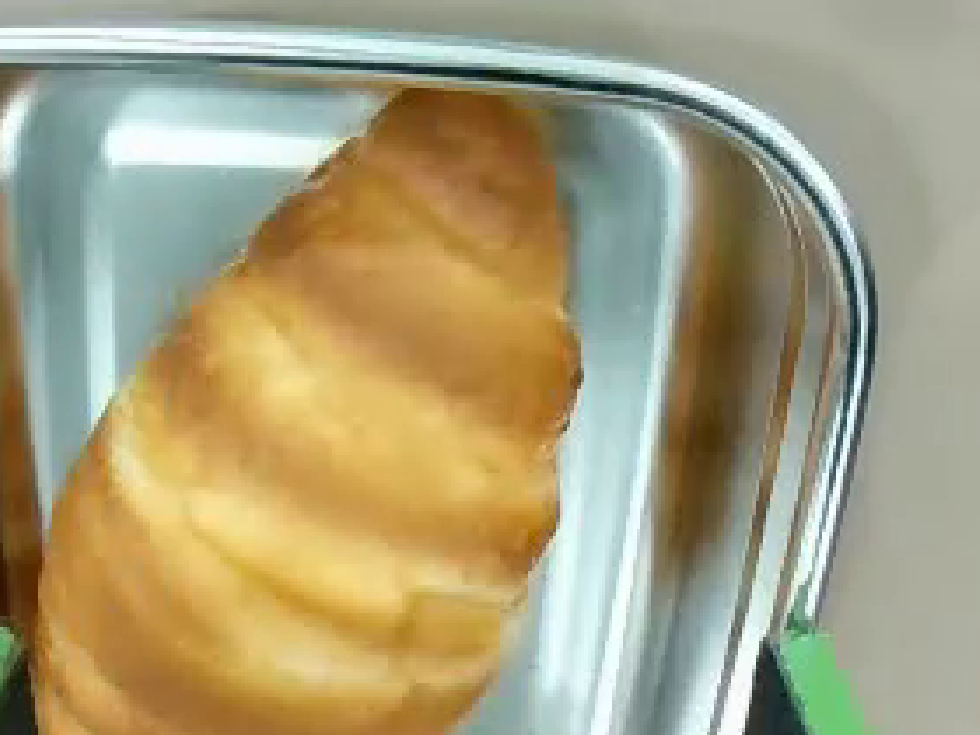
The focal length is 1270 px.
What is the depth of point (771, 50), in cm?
17.2
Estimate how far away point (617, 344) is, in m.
0.187
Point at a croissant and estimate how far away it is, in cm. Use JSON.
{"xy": [309, 484], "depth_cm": 15.6}
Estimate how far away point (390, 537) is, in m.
0.157
